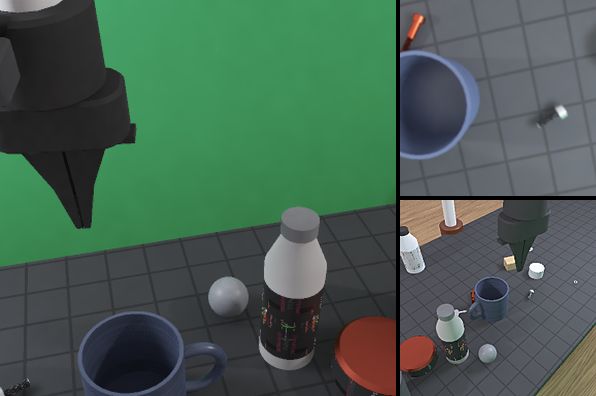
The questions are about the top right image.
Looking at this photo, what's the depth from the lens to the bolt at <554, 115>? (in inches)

11.9 inches from the camera.

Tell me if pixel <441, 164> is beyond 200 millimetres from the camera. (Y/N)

Y.

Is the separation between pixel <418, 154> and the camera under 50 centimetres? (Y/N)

Y.

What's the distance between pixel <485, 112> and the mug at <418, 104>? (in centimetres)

Close to 6.9 centimetres.

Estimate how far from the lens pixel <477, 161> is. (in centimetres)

Maybe 31.7 centimetres.

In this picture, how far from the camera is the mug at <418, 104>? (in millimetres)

310 millimetres.

